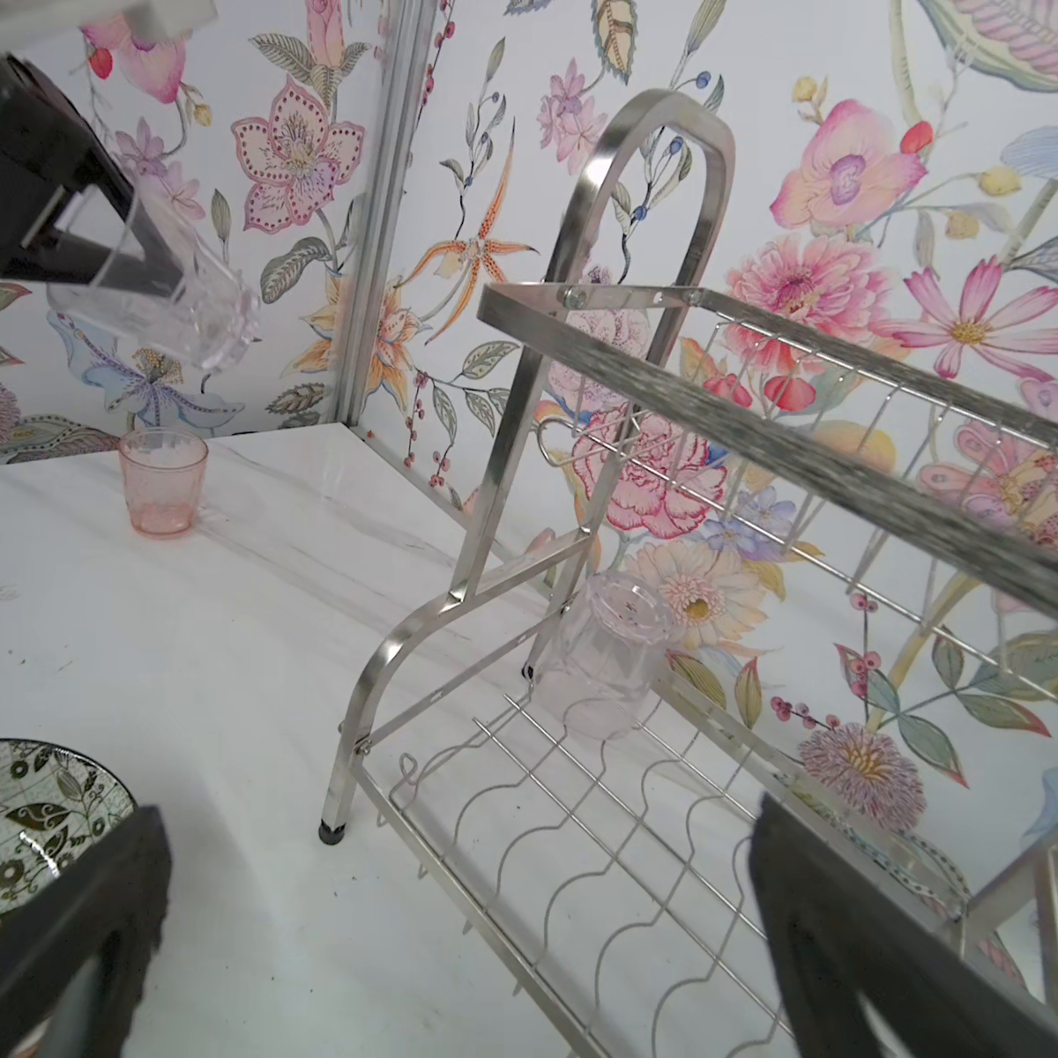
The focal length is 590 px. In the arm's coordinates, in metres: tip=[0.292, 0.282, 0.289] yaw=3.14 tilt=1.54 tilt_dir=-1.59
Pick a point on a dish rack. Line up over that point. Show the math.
Dish rack: at (578, 843)
Spot straight below the gripper: below the image
Error right in the image ≈ 0.173 m
Error up in the image ≈ 0.198 m
Image right, in the arm's axes = (cos(yaw), sin(yaw)) = (cos(3.14), sin(3.14)) = (-1.000, 0.002)
Image up, in the arm's axes = (-sin(yaw), cos(yaw)) = (-0.002, -1.000)
Move = error right × image right + error up × image up = 0.173 × (-1.000, 0.002) + 0.198 × (-0.002, -1.000) = (-0.173, -0.198) m
New position = tip + move = (0.292, 0.282) + (-0.173, -0.198) = (0.119, 0.084) m
Distance to move = √((-0.173)² + (-0.198)²) = 0.263 m
Lined up already (within 0.02 m)? 0.263 ≥ 0.02, so no
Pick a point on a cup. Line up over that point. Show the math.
Cup: at (602, 659)
Spot straight below the gripper: below the image
Error right in the image ≈ 0.160 m
Error up in the image ≈ 0.254 m
Image right, in the arm's axes = (cos(yaw), sin(yaw)) = (cos(3.14), sin(3.14)) = (-1.000, 0.002)
Image up, in the arm's axes = (-sin(yaw), cos(yaw)) = (-0.002, -1.000)
Move = error right × image right + error up × image up = 0.160 × (-1.000, 0.002) + 0.254 × (-0.002, -1.000) = (-0.161, -0.254) m
New position = tip + move = (0.292, 0.282) + (-0.161, -0.254) = (0.131, 0.028) m
Distance to move = √((-0.161)² + (-0.254)²) = 0.301 m
Lined up already (within 0.02 m)? 0.301 ≥ 0.02, so no
